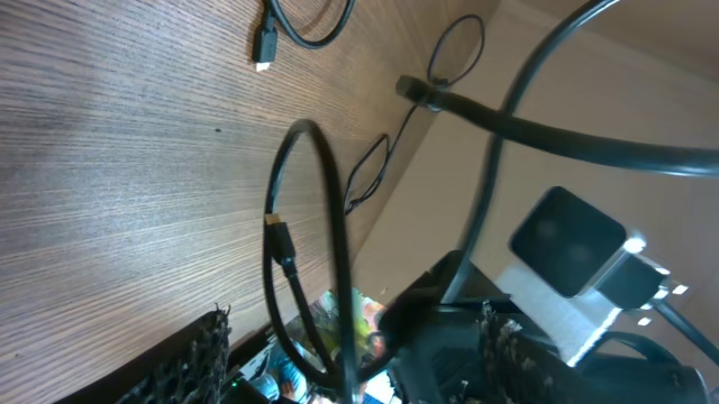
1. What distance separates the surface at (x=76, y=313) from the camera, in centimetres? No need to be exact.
22 cm
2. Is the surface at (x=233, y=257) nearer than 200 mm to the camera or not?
no
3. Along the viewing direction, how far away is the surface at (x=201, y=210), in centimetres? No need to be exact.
28 cm
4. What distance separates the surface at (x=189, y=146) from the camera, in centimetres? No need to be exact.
23 cm
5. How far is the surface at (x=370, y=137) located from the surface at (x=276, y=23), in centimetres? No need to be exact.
30 cm
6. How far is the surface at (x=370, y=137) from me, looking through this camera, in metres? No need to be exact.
0.53 m
